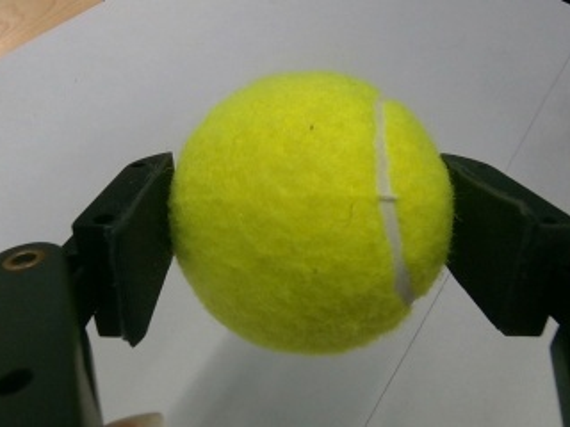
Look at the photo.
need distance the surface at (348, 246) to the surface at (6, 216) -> roughly 8.0 inches
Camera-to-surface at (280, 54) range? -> roughly 10.9 inches
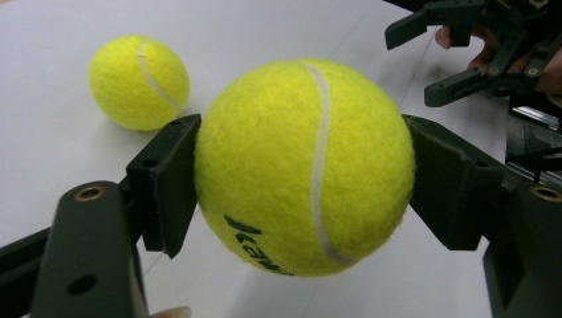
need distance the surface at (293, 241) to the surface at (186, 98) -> roughly 7.1 inches
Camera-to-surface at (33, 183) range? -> roughly 7.5 inches
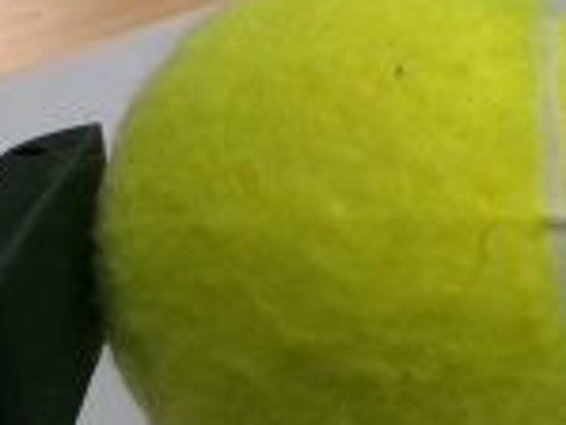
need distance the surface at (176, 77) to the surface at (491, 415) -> roughly 1.6 inches
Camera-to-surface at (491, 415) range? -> roughly 2.5 inches
